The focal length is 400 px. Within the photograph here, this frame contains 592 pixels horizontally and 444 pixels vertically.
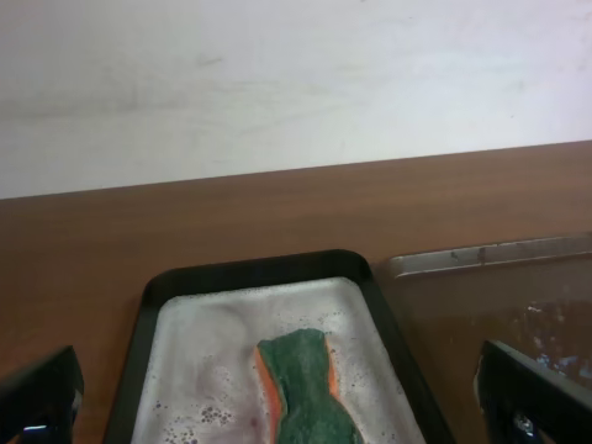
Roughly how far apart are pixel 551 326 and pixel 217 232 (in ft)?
1.118

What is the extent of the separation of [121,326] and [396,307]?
0.240 metres

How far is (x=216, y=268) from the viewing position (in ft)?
1.154

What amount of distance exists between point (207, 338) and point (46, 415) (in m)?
0.238

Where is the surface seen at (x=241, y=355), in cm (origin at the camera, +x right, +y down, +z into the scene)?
(-4.1, 9.9, 29.5)

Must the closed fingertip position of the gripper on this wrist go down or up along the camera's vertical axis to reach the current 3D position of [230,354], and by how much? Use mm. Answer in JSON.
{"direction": "down", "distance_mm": 64}

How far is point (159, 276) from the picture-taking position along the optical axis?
343 millimetres

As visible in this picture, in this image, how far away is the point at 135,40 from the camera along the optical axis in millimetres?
513

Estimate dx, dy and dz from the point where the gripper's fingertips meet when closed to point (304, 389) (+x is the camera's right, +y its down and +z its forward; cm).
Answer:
(0.9, 6.9, 15.1)

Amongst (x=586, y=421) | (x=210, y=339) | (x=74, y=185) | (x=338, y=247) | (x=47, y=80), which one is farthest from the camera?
(x=74, y=185)

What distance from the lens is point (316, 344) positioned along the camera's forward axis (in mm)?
276

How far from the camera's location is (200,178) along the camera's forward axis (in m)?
0.617

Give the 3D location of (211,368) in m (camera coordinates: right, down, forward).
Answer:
(-0.061, 0.105, 0.286)

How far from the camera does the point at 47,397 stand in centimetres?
8.0

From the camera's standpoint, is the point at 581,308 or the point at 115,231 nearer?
the point at 581,308

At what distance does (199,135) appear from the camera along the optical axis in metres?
0.584

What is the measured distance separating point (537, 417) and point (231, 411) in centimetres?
21.6

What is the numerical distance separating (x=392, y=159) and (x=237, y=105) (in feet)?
0.840

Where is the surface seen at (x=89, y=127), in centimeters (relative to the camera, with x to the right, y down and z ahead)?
(-29.5, -13.5, 55.9)

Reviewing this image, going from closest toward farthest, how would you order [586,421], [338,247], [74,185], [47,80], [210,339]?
[586,421], [210,339], [338,247], [47,80], [74,185]

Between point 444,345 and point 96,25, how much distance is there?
54.0cm

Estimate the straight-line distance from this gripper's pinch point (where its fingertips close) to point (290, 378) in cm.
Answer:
17.2

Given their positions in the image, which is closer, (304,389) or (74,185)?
(304,389)

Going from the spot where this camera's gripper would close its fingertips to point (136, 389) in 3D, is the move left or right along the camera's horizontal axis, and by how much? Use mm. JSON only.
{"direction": "left", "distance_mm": 104}

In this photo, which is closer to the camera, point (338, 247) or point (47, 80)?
point (338, 247)

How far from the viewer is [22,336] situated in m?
0.340

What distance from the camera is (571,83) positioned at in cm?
61.6
